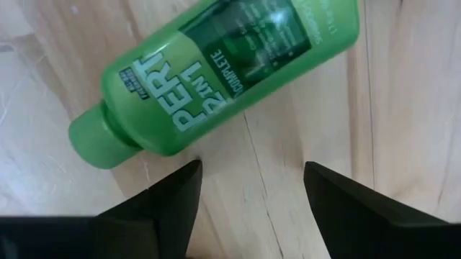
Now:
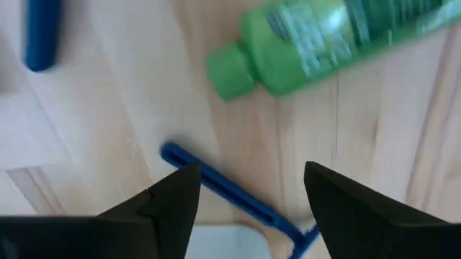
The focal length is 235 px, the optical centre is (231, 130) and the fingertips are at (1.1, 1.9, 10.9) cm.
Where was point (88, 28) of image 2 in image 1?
out of view
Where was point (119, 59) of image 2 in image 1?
out of view
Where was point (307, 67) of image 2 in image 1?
[183, 125]
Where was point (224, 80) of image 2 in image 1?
[93, 152]
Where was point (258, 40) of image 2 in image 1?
[117, 102]
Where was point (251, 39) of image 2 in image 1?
[109, 101]
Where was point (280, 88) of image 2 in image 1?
[164, 151]
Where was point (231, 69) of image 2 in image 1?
[96, 140]
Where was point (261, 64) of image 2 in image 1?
[129, 129]
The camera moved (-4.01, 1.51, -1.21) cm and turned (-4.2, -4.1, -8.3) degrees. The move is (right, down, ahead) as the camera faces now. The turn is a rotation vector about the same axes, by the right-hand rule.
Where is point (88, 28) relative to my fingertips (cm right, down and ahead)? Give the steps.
Same point in image 1: out of view, so can't triangulate
Estimated depth ~ 11.0 cm
Right of the camera = (x - centre x) * depth / focal length = (88 - 231) * 11.0 / 235 = -6.7 cm
Down from the camera = (y - centre y) * depth / focal length = (28 - 130) * 11.0 / 235 = -4.8 cm
Offset = (right, down, depth) - fingertips = (-6.7, -4.8, 11.0) - (1.1, 1.9, 10.9) = (-7.8, -6.7, 0.1) cm
Would the fingertips close on that exact spot? no
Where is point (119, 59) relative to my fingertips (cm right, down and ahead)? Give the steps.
Same point in image 1: out of view, so can't triangulate
Estimated depth ~ 11.6 cm
Right of the camera = (x - centre x) * depth / focal length = (119 - 231) * 11.6 / 235 = -5.5 cm
Down from the camera = (y - centre y) * depth / focal length = (59 - 130) * 11.6 / 235 = -3.5 cm
Offset = (right, down, depth) - fingertips = (-5.5, -3.5, 11.6) - (1.1, 1.9, 10.9) = (-6.6, -5.4, 0.7) cm
Would the fingertips close on that exact spot? no
